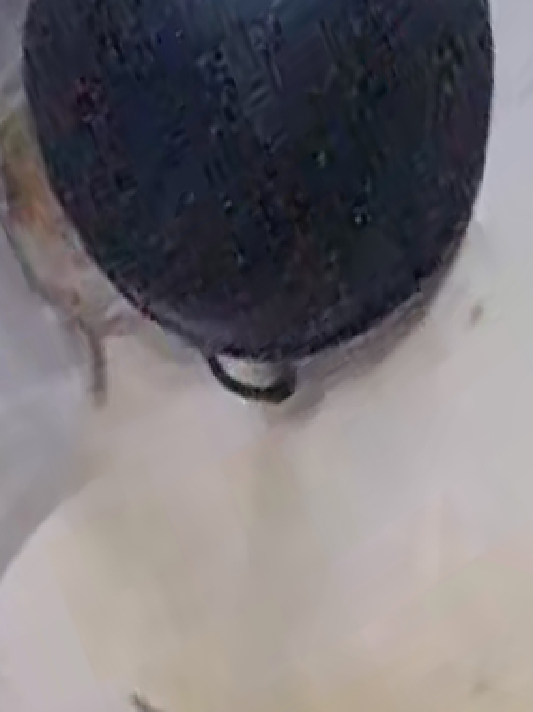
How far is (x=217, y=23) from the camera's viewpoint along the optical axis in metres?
0.757

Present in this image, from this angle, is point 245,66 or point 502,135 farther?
point 502,135

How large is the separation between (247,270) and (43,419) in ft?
0.657

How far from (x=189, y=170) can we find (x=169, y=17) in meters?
0.092

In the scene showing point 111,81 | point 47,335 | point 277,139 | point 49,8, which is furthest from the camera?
point 47,335

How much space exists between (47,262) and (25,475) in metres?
0.211

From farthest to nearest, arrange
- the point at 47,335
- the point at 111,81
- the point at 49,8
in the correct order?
the point at 47,335 > the point at 111,81 > the point at 49,8

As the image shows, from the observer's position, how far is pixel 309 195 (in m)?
0.851

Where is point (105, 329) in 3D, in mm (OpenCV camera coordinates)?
(-98, -15, 843)

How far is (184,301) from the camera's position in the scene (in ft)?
2.744

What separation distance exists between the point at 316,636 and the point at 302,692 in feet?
0.128

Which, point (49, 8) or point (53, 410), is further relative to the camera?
point (53, 410)

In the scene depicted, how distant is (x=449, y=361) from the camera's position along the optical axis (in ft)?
2.505

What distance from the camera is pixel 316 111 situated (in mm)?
785

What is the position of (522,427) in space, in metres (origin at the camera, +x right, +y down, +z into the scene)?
(0.145, 0.040, 0.770)

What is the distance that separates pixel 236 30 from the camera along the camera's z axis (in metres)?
0.770

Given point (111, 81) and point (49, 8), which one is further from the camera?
point (111, 81)

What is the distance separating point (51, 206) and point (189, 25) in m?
0.124

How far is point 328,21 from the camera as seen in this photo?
2.489 feet

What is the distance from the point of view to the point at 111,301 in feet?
2.712

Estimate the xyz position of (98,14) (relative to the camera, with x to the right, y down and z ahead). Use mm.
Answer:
(-81, -164, 695)

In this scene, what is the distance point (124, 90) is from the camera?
2.439 ft

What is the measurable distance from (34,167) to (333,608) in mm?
335
